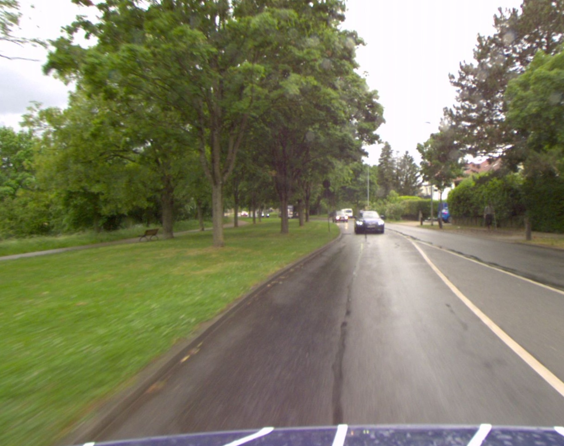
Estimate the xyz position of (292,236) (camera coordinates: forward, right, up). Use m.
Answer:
(23.32, 0.83, -0.71)

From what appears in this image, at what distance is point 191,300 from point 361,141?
49.9 feet

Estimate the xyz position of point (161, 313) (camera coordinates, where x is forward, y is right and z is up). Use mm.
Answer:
(6552, -1679, -1306)

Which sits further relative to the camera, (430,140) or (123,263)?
(430,140)

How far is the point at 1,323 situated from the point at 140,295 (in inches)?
74.8

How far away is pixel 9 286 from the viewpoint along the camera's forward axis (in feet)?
32.9

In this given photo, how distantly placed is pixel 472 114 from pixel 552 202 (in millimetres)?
5968

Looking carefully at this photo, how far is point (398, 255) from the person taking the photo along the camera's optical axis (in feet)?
46.6

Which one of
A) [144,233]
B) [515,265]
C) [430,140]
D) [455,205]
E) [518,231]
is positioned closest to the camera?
[515,265]

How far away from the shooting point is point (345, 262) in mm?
12798

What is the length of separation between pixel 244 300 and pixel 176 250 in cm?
908

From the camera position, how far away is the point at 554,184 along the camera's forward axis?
18.6 metres

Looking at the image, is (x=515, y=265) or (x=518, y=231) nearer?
(x=515, y=265)

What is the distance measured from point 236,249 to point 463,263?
307 inches

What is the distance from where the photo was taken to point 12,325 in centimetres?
664

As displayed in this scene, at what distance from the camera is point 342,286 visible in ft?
29.1

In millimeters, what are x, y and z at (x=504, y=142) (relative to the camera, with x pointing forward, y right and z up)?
(21661, 12399, 4420)

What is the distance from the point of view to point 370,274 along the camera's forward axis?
10420mm

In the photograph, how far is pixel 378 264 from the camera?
40.1ft

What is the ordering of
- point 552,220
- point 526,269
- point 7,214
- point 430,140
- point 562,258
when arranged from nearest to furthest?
point 526,269
point 562,258
point 552,220
point 430,140
point 7,214

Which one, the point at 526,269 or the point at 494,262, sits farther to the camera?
the point at 494,262

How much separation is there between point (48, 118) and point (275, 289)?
56.4 ft

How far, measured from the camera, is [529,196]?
2106 centimetres
